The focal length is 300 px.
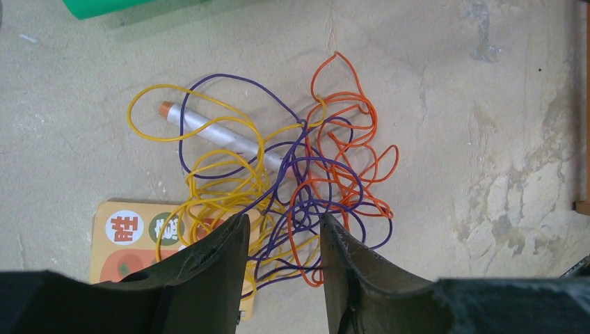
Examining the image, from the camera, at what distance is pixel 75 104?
189 mm

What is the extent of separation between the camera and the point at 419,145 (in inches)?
10.22

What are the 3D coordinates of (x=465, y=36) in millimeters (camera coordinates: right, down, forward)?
(151, -121, 270)

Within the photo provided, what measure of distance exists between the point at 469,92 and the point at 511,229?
14.1 cm

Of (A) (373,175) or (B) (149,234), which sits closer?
(B) (149,234)

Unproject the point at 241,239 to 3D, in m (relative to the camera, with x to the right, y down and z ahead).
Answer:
(-0.024, 0.029, 0.125)

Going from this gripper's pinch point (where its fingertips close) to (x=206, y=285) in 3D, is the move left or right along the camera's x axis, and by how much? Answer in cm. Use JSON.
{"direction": "left", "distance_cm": 1.7}

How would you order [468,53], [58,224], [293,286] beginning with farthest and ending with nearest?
1. [468,53]
2. [293,286]
3. [58,224]

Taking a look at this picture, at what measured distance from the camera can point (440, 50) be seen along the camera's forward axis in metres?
0.263

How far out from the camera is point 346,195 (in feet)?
0.776

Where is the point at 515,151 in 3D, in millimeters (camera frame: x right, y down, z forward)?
(212, -18, 290)

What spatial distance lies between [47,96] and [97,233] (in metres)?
0.091

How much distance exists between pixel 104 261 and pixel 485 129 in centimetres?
32.7

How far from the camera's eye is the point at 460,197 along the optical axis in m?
0.273

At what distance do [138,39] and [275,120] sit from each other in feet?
0.349

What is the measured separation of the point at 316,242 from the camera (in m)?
0.234

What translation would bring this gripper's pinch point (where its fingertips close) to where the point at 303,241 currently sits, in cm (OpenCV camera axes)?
(1.1, 3.0, 8.3)

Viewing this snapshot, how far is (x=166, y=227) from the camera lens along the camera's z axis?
0.197 m

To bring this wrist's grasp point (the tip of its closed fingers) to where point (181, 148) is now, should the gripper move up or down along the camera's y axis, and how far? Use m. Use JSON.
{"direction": "up", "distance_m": 0.040}

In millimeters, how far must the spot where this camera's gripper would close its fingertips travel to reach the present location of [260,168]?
71

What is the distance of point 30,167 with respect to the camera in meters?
0.184

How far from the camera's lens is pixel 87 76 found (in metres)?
0.191

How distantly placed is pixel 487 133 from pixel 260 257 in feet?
0.774

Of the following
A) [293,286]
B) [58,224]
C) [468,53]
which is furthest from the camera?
[468,53]

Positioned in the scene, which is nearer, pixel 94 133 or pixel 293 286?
pixel 94 133

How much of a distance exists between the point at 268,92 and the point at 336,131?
2.38 inches

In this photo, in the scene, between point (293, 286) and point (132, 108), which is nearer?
point (132, 108)
